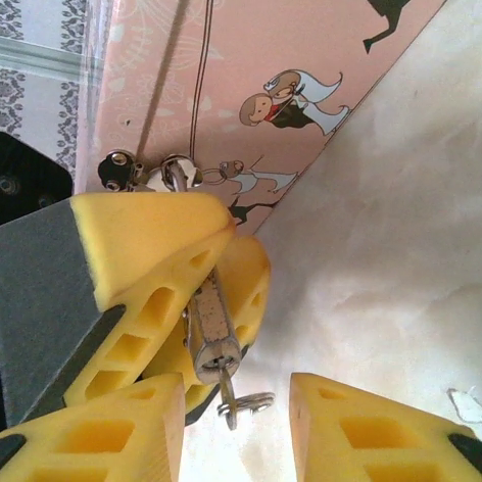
If a horizontal line swept down the image from its top edge, which would it touch first, the small metal clasp located at (176, 174) or the padlock located at (212, 324)?
[A] the padlock
[B] the small metal clasp
B

If each object's y is its pixel distance from the top edge of the image, which is farther from zero, the padlock located at (212, 324) or the small metal clasp located at (176, 174)?
[A] the small metal clasp
[B] the padlock
B

